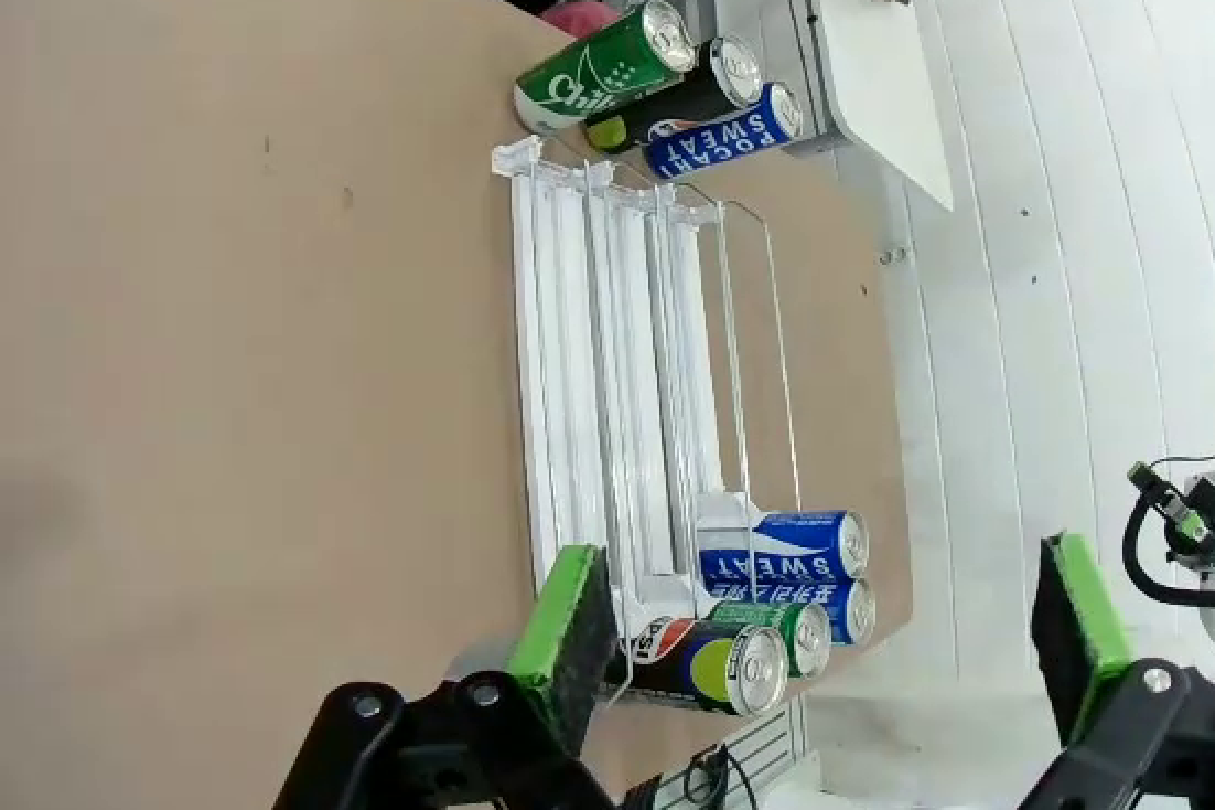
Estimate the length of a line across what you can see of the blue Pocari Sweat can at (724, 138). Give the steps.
Actual size: about 13.7 cm
Endpoints: (654, 173), (797, 103)
Apparent size = sqrt((797 - 654)^2 + (173 - 103)^2) = 159 px
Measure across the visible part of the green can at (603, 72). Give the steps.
Actual size: about 5.3 cm
Endpoints: (583, 37), (622, 104)
Apparent size = sqrt((622 - 583)^2 + (104 - 37)^2) = 78 px
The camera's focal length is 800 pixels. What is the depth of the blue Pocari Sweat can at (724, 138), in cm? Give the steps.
Distance from the camera = focal length * actual size / apparent size = 800 * 13.7 / 159 = 68.9 cm
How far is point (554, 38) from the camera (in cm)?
60.7
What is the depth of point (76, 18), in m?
0.293
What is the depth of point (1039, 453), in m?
1.824
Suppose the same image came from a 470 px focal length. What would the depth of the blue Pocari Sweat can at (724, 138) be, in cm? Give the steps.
Distance from the camera = focal length * actual size / apparent size = 470 * 13.7 / 159 = 40.5 cm
